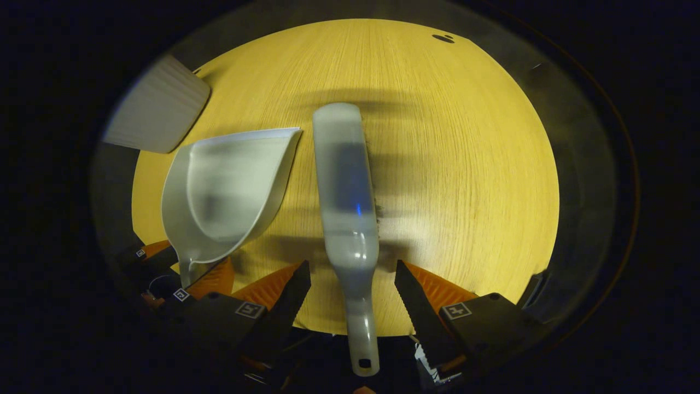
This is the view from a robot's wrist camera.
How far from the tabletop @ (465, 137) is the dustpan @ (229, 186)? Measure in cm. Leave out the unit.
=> 29.0
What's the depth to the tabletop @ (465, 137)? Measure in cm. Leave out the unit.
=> 16.0
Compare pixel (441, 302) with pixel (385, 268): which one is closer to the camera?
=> pixel (441, 302)
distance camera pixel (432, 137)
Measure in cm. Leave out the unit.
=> 16.5
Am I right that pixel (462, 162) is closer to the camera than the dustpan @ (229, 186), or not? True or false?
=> true
